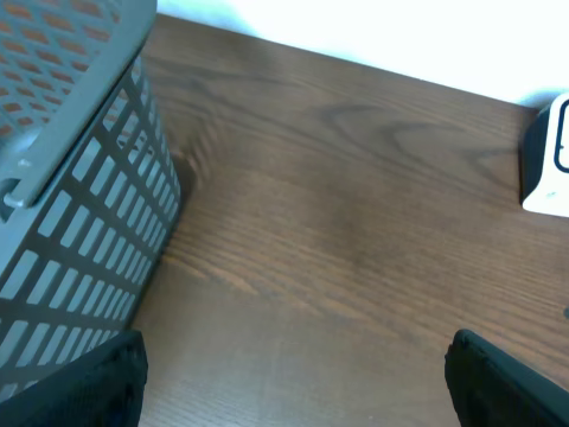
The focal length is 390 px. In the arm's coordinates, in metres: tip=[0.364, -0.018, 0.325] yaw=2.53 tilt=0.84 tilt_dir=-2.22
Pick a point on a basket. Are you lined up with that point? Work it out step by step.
Basket: pixel (46, 185)
Where the gripper would land if it went straight down: (280, 365)
Gap right in the picture ≈ -0.112 m
Gap up in the picture ≈ 0.072 m
Picture right, in the arm's axes = (cos(yaw), sin(yaw)) = (cos(2.53), sin(2.53)) = (-0.819, 0.574)
Picture up, in the arm's axes = (-sin(yaw), cos(yaw)) = (-0.574, -0.819)
Move = gap right × picture right + gap up × picture up = -0.112 × (-0.819, 0.574) + 0.072 × (-0.574, -0.819) = (0.050, -0.123) m
Target = tip + move = (0.364, -0.018) + (0.050, -0.123) = (0.414, -0.141) m
Length of the move = √(0.050² + (-0.123)²) = 0.133 m
Lined up (within 0.02 m)? 0.133 ≥ 0.02, so no
